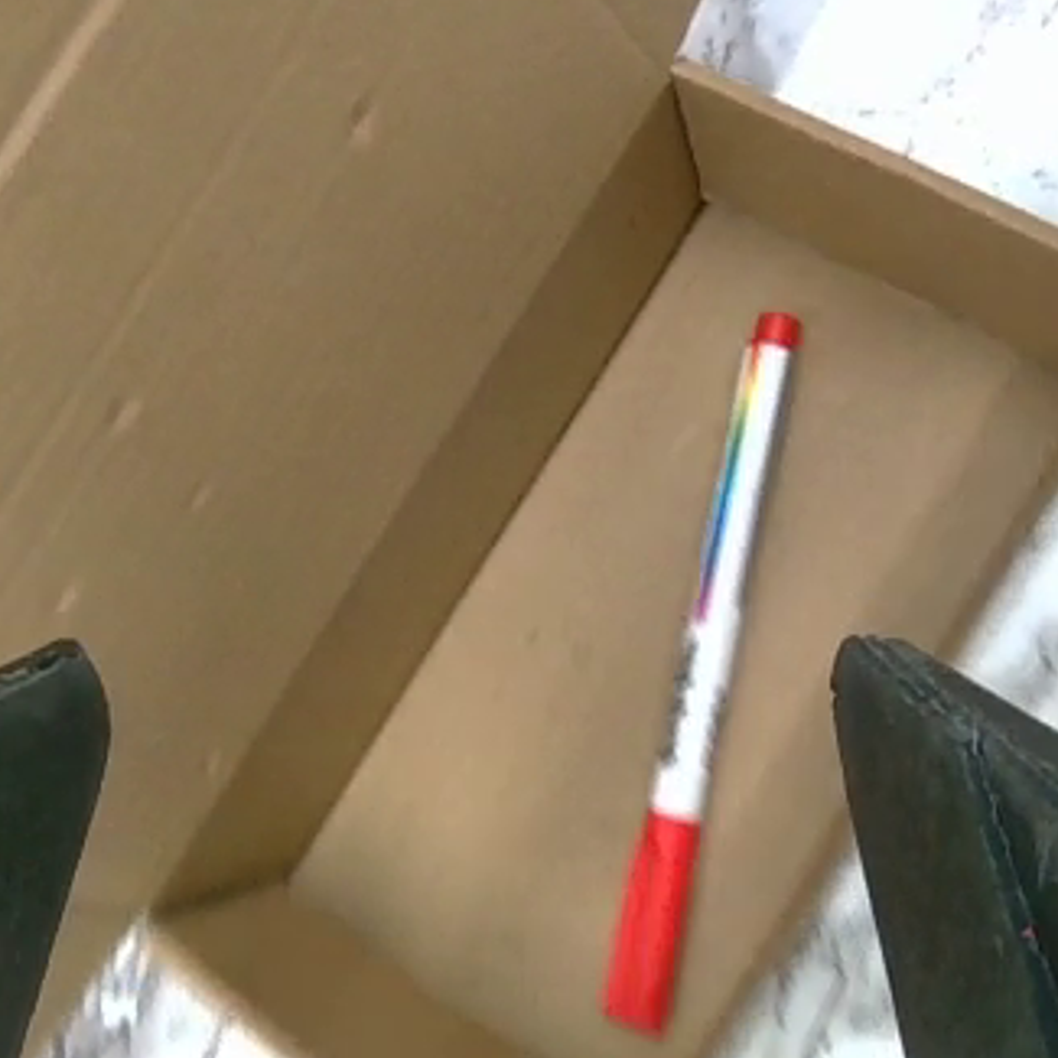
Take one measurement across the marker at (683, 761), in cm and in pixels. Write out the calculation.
Real span ≈ 13.8 cm
Edge pixels: (632, 1026), (770, 313)
Apparent span = √((770 − 632)² + (1026 − 313)²) = 726 px
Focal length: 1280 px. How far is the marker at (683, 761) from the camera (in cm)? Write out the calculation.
Depth = focal length × real span ÷ apparent span = 1280 × 13.8 ÷ 726 = 24.3 cm
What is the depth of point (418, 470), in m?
0.222
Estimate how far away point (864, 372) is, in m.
0.256
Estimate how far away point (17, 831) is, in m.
0.123
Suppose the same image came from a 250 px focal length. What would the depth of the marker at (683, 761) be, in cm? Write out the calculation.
Depth = focal length × real span ÷ apparent span = 250 × 13.8 ÷ 726 = 4.8 cm
